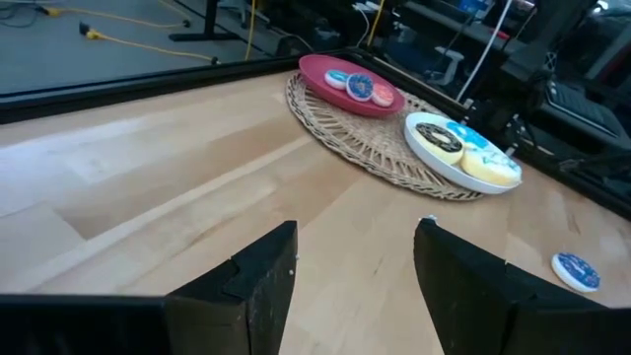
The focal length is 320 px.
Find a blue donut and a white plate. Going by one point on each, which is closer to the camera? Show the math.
Blue donut: at (469, 136), depth ≈ 52.9 cm
White plate: at (448, 171), depth ≈ 43.6 cm
Compare the depths: 43.6 < 52.9
Closer: white plate
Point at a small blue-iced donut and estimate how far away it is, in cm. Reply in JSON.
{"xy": [360, 83], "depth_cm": 55.4}
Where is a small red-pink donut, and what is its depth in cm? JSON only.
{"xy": [382, 97], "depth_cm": 57.0}
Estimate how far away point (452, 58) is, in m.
0.983
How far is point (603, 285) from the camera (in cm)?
39.6
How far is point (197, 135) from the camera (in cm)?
34.0
